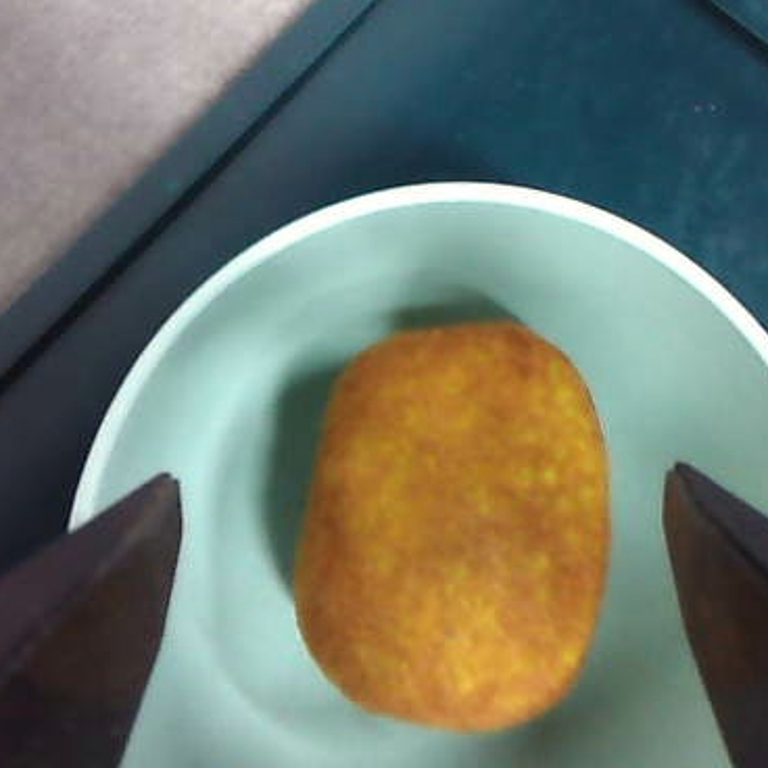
Query: Suppose the image is cut in two down the middle and only the left piece is saved. Is the part of the teal bowl at <163, 395> in the saved piece?
Result: Yes.
Query: Suppose another picture is butted against this photo's right edge. Is the teal bowl at <163, 395> nearer that shared border than the opposite edge?
Result: No.
